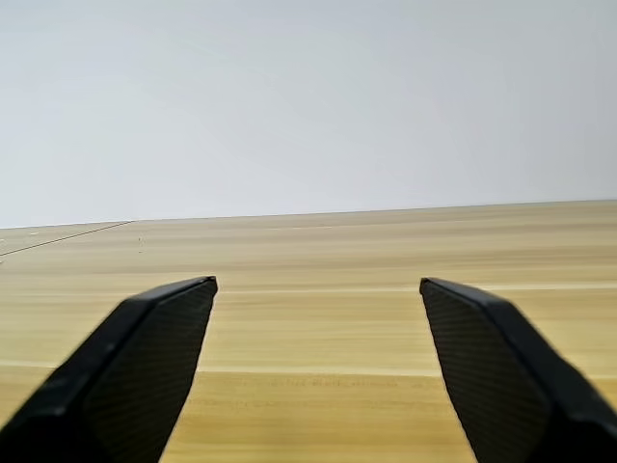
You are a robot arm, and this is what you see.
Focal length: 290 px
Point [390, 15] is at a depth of 500 millimeters.
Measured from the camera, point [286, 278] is 326 millimeters away.
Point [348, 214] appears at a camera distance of 584 millimeters.
